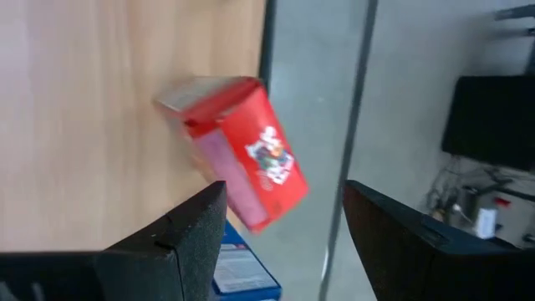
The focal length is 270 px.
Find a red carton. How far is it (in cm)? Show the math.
Location: (220, 105)
Edge pixels: (210, 165), (277, 119)
Apparent size = √((277 - 210)² + (165 - 119)²) = 81 px
Physical size ≈ 4.0 cm
Distance from the camera = focal length × physical size / apparent size = 270 × 4.0 / 81 = 13.3 cm
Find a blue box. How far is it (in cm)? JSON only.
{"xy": [244, 283], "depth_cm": 15.7}
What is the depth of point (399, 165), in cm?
198.7
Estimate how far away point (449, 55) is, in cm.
197.4
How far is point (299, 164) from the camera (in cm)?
154.2
